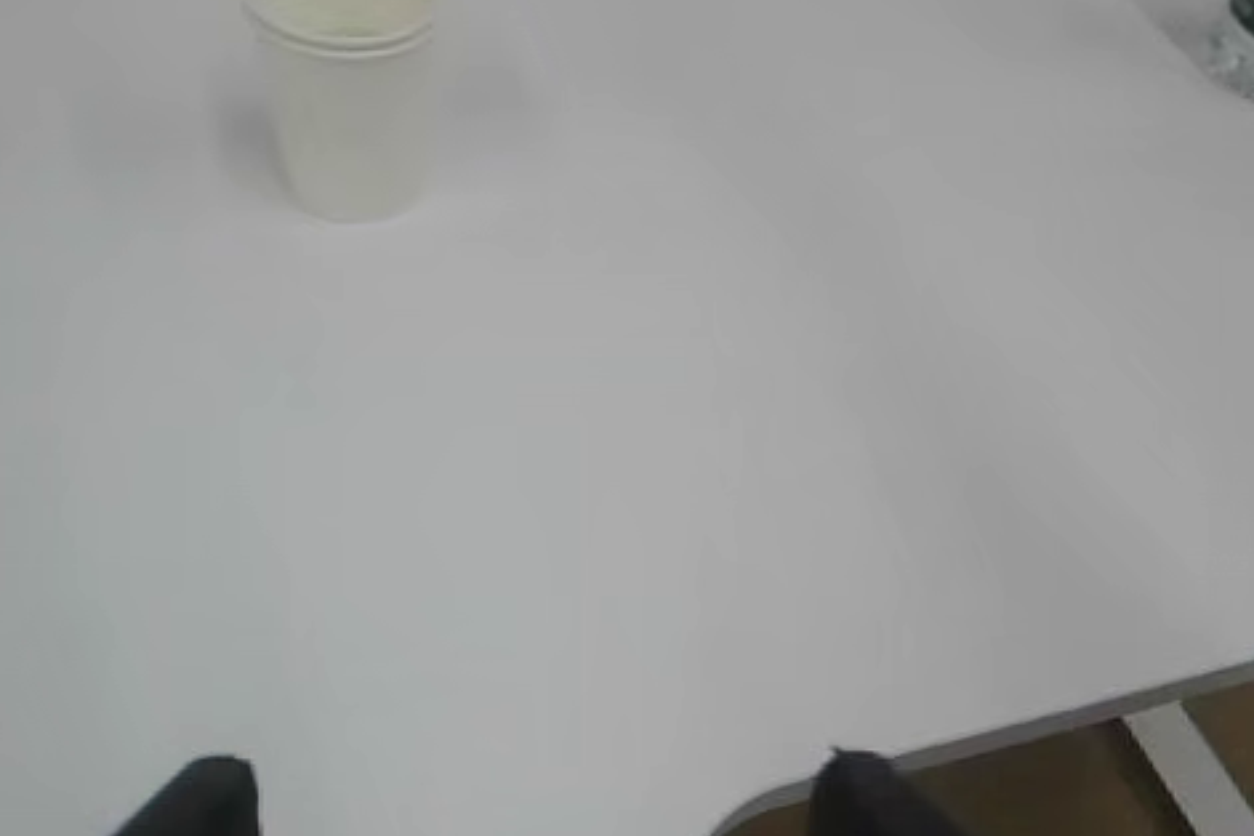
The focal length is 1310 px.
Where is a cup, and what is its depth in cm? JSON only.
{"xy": [347, 70], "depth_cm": 45.1}
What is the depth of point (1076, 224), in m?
0.532
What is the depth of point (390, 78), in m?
0.458
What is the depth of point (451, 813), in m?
0.368
